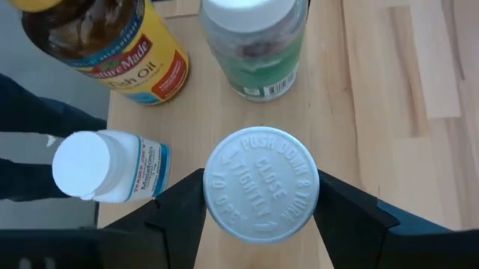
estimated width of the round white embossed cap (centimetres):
4.0
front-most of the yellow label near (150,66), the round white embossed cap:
round white embossed cap
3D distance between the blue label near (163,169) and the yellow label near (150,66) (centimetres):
8.5
